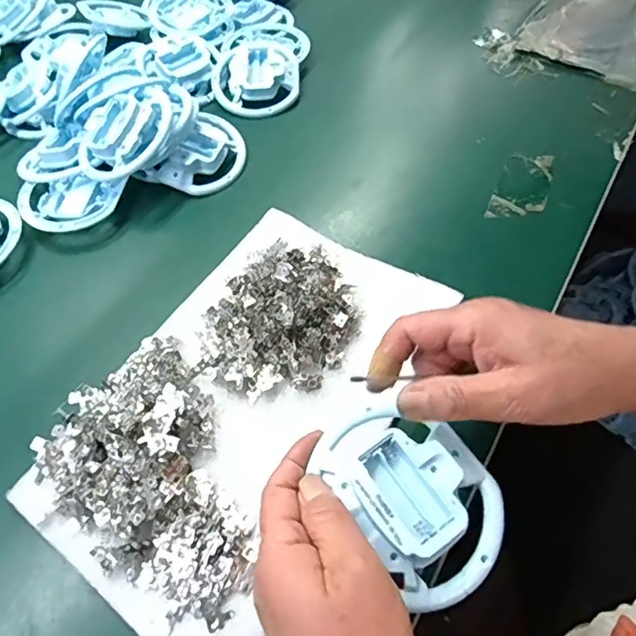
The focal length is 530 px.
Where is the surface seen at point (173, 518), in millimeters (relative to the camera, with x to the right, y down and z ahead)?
(-90, 122, 330)

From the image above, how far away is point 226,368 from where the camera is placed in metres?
0.389

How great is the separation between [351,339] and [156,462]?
0.163 metres

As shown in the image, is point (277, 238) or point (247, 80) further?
point (247, 80)

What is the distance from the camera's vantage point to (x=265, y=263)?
440 millimetres

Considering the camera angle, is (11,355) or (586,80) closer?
(11,355)

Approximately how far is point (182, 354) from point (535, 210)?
0.341m

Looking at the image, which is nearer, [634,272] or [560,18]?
[560,18]

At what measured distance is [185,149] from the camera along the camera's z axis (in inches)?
20.00

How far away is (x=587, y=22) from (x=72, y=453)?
30.07 inches

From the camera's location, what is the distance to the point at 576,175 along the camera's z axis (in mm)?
516

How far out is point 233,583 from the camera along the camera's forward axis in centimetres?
31.8

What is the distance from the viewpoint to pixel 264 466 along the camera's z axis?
0.357m

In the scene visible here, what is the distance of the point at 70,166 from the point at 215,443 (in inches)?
12.74

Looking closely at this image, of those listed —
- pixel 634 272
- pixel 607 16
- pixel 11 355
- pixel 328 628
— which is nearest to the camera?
pixel 328 628

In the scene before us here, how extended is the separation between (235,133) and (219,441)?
33.2 centimetres

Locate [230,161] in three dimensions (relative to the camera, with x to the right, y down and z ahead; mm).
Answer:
(-92, -163, 531)

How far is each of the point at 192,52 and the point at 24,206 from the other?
27.1 centimetres

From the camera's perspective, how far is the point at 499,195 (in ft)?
1.664

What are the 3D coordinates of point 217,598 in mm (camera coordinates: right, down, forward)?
(-58, 157, 310)

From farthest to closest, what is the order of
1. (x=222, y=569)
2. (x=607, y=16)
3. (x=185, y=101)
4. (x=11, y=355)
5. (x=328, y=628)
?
(x=607, y=16) → (x=185, y=101) → (x=11, y=355) → (x=222, y=569) → (x=328, y=628)

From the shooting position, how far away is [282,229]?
18.34 inches

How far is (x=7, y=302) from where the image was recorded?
0.447m
